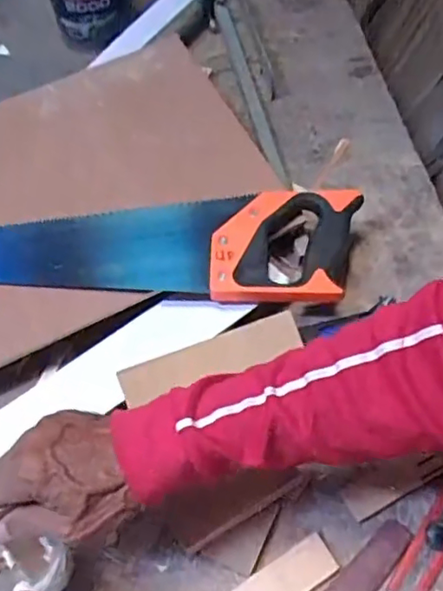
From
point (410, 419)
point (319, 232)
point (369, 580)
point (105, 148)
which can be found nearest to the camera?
point (410, 419)

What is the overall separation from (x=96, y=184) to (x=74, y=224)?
0.268ft

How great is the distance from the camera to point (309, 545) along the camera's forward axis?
483 millimetres

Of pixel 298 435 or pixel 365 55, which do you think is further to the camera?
pixel 365 55

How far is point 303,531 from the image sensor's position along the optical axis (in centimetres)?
49.2

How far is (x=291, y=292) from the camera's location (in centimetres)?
53.8

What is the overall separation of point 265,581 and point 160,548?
0.292 feet

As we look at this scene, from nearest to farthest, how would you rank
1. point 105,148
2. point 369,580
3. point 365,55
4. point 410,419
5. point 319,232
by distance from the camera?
1. point 410,419
2. point 369,580
3. point 319,232
4. point 105,148
5. point 365,55

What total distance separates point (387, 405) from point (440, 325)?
0.06 m

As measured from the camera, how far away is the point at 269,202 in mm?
574

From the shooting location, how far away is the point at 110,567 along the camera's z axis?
19.03 inches

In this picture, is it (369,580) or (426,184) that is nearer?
(369,580)

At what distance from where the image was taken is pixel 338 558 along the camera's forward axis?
0.48 meters

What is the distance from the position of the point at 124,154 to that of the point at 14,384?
0.27m

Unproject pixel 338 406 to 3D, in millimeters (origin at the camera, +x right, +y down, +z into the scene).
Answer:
(68, 65, 349)

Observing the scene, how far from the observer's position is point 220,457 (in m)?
0.35

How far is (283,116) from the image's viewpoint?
0.70 meters

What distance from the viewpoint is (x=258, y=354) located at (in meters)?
0.54

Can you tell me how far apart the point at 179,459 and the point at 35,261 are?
11.32 inches

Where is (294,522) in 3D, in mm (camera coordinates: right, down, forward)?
(60, 187, 494)

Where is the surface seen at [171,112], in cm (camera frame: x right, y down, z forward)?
(-5.6, -20.1, 65.6)

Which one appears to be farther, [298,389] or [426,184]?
[426,184]

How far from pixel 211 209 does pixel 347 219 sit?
0.429 feet
